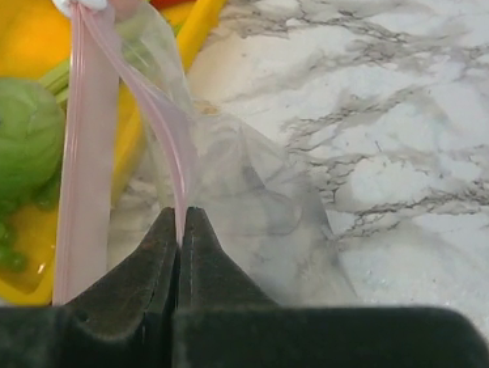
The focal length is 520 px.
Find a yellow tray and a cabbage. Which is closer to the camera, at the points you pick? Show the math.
Yellow tray: at (7, 29), depth ≈ 56.7 cm
Cabbage: at (7, 163), depth ≈ 38.9 cm
Depths: 38.9 < 56.7
Closer to the camera: cabbage
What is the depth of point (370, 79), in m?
0.47
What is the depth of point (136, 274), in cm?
9.6
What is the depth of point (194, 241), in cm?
11.6
